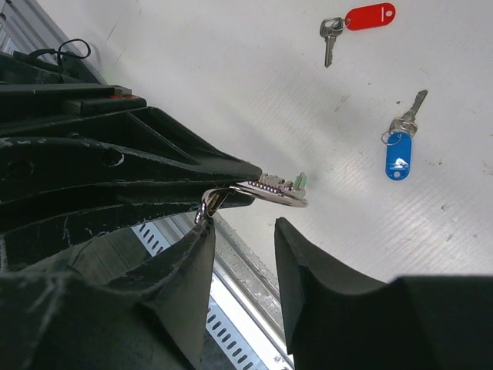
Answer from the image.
How far must the arm move sideways so the gripper is aligned with the red key at <379, 15>? Right: 0.137 metres
How far is it, along the gripper's heading, from the fingertips to the blue-tagged key at <403, 129>? 0.154 metres
What's the lateral misalignment of the blue-tagged key at <403, 129> relative to the jaws? Right: 0.157 metres
